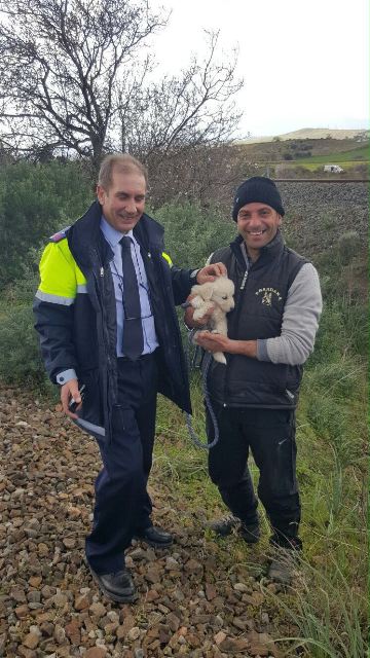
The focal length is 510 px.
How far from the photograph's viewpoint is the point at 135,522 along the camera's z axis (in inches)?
111

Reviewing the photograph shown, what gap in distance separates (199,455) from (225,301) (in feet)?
6.90

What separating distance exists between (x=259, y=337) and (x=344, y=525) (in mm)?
1675

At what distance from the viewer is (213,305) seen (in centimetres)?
262

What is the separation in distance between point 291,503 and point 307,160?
27.4 meters

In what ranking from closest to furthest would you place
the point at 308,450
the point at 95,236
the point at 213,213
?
the point at 95,236 → the point at 308,450 → the point at 213,213

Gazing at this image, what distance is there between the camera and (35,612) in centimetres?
263

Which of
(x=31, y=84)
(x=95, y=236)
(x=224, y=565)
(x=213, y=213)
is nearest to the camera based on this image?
(x=95, y=236)

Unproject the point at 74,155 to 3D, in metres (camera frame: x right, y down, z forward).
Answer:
(-2.55, -3.99, 11.66)

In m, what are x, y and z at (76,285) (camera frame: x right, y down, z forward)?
(-0.51, -0.21, 2.40)

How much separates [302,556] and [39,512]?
173 cm

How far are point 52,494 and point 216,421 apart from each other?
1.50 metres

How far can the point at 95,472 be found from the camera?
12.9 feet

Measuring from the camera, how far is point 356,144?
30.1m

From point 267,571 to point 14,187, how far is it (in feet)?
27.6

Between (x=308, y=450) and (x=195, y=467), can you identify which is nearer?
(x=195, y=467)

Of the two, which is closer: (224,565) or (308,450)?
(224,565)

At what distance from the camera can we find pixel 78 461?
4.10 m

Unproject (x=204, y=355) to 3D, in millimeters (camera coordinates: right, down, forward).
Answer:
(109, 151, 2910)

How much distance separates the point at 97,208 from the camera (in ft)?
8.25

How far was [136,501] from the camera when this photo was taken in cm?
260

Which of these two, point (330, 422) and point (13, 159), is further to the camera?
point (13, 159)

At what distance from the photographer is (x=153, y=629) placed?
2.56 metres
